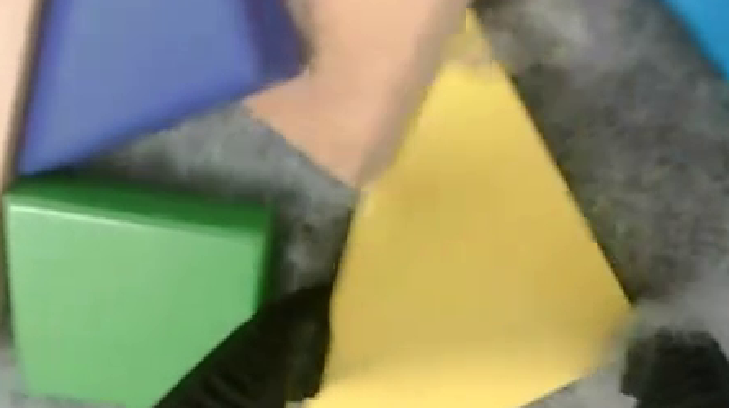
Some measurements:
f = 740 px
A speaker who always confuses left and right asks for 'the right one' of the yellow triangle and the green square in this picture. Which do they actually want, the yellow triangle or the green square?
=> the green square
If this photo were printed as a transparency, would the green square appear on the right or left when viewed face-up?
=> left
